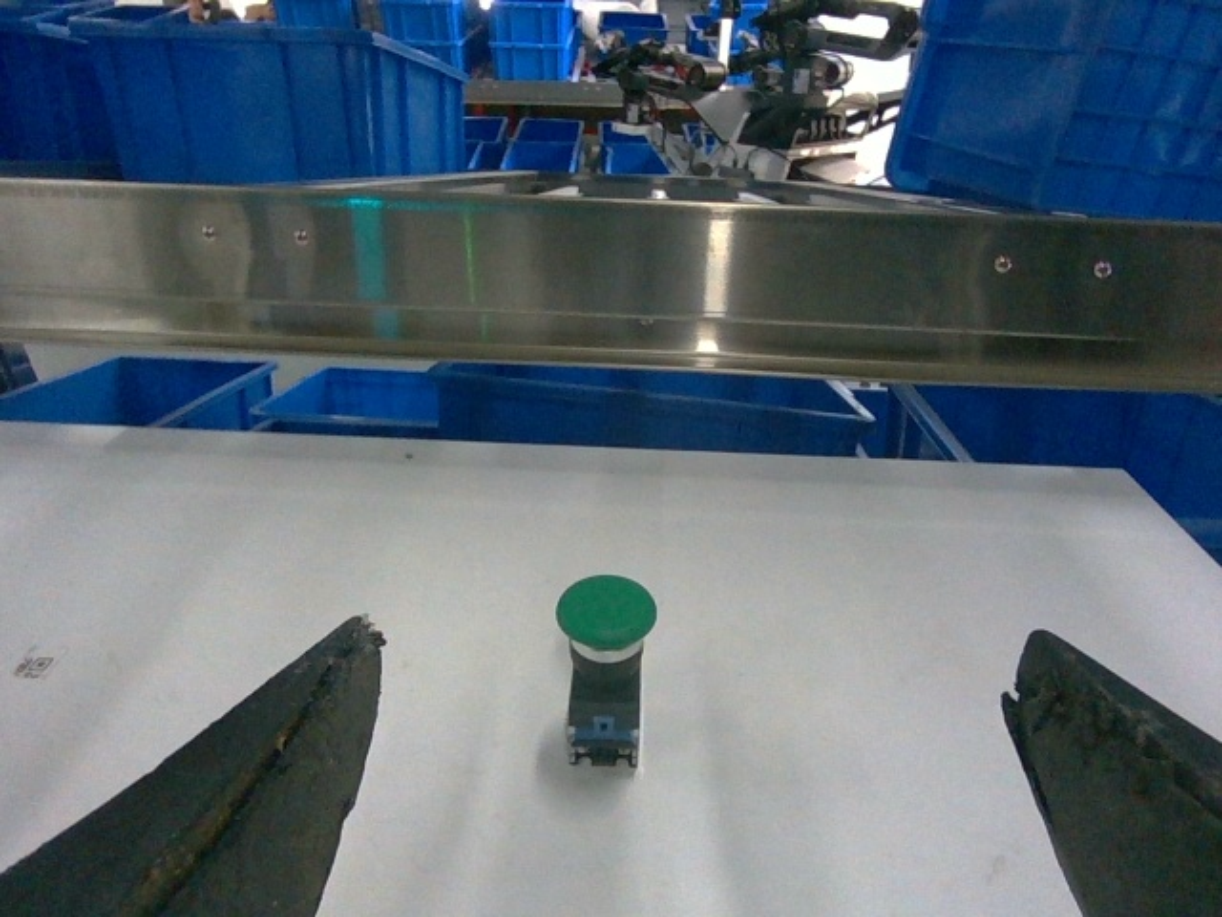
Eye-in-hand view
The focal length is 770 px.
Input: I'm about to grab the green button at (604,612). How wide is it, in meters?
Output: About 0.037m, judging by the image.
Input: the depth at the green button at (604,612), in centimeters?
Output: Estimated at 29.0cm.
